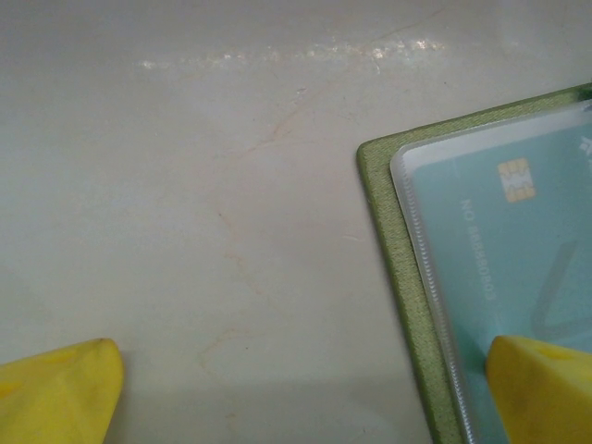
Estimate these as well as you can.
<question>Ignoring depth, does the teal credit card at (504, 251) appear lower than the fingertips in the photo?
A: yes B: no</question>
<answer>B</answer>
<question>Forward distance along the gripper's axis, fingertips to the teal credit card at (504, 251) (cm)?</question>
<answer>2.0 centimeters.</answer>
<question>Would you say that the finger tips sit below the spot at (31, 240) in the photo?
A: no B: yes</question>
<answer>B</answer>
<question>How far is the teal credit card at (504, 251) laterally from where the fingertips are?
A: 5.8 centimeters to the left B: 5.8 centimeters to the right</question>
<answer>B</answer>
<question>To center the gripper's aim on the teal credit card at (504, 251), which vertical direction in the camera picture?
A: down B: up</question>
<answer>B</answer>
